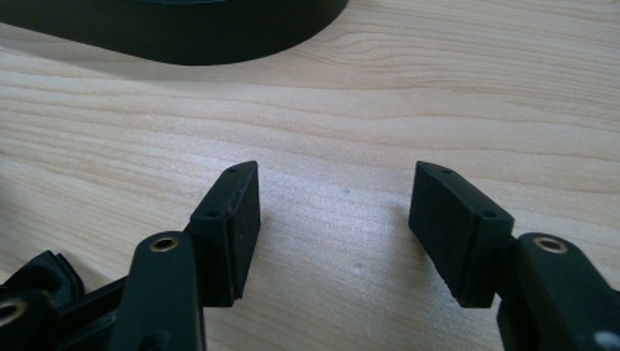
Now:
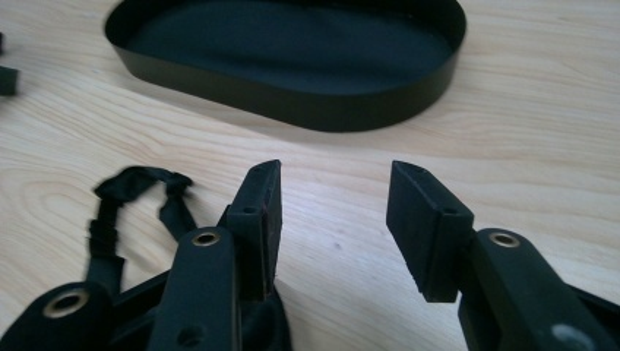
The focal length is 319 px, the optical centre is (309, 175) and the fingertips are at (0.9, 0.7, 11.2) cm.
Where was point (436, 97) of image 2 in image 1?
[334, 16]
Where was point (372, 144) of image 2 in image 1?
[247, 77]
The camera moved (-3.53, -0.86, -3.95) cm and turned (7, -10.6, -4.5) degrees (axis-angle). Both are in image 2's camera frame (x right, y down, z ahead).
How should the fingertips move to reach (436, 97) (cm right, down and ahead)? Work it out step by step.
Same point in image 1: (334, 16)
Lens distortion: small
Corrected for the turn = (334, 16) rotated by (-7, 10.6, 4.5) degrees = (403, 62)
Shift in y = 62 - 97 = -35 px
Pixels from centre = 62 - 175 = -113 px
Depth = (focal length * move down - pixels from centre * move ahead) / shift = (319 * (-0.86) - (-113) * (-3.95)) / (-35) = (-274.34 - 446.35) / (-35) = -720.69 / (-35) = 20.6 cm
Right of the camera = (x - centre x) * depth / focal length = (436 - 309) * 20.6 / 319 = 8.2 cm
Down from the camera = (y - centre y) * depth / focal length = (97 - 175) * 20.6 / 319 = -5.0 cm
Offset = (right, down, depth) - fingertips = (8.2, -5.0, 20.6) - (0.9, 0.7, 11.2) = (7.3, -5.7, 9.4) cm
Between the fingers? no
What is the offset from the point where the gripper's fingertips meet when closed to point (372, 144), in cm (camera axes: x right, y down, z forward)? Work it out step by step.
Same point in image 1: (247, 77)
Lens distortion: small
Corrected for the turn = (247, 77) rotated by (-7, 10.6, 4.5) degrees = (314, 118)
Shift in x = 314 - 372 = -58 px
Pixels from centre = 314 - 309 = 5 px
Depth = (focal length * move right - pixels from centre * move ahead) / shift = (319 * (-3.53) - 5 * (-3.95)) / (-58) = (-1126.07 - (-19.75)) / (-58) = -1106.32 / (-58) = 19.1 cm
Right of the camera = (x - centre x) * depth / focal length = (372 - 309) * 19.1 / 319 = 3.8 cm
Down from the camera = (y - centre y) * depth / focal length = (144 - 175) * 19.1 / 319 = -1.9 cm
Offset = (right, down, depth) - fingertips = (3.8, -1.9, 19.1) - (0.9, 0.7, 11.2) = (2.9, -2.6, 7.9) cm
Between the fingers? no
